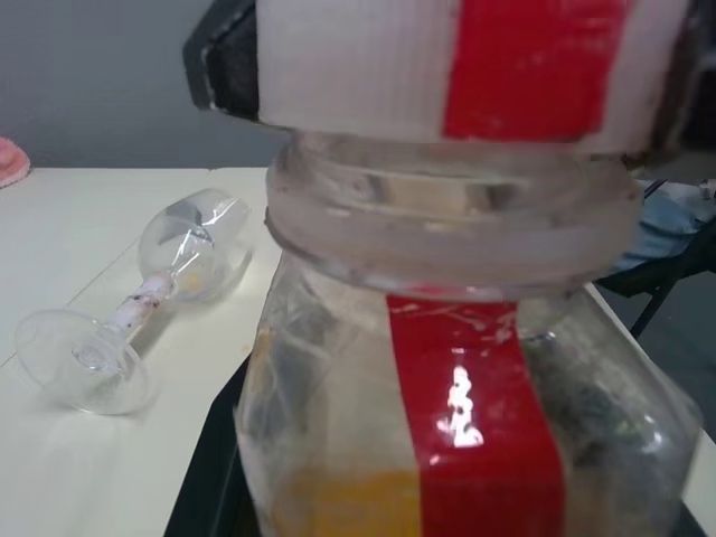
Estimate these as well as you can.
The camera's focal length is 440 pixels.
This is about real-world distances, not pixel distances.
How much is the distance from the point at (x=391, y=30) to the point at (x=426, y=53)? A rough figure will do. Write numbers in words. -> Six millimetres.
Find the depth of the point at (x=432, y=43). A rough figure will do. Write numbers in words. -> Sixty-two millimetres.
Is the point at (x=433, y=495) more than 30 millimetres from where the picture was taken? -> Yes.
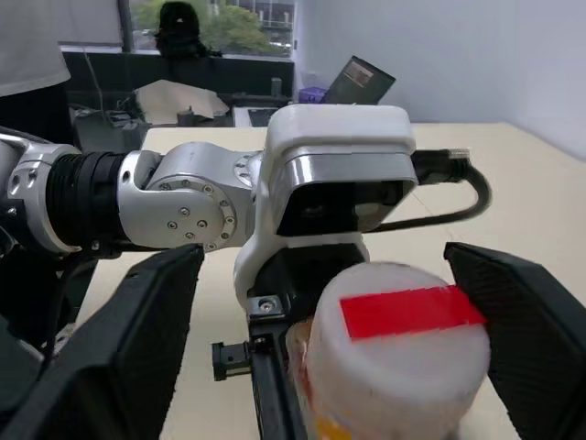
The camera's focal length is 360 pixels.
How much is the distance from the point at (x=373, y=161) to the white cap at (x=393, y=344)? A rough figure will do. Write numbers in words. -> Fifty millimetres.
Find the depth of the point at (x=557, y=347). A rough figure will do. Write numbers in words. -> Sixty-three millimetres.
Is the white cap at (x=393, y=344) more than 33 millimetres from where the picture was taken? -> Yes.
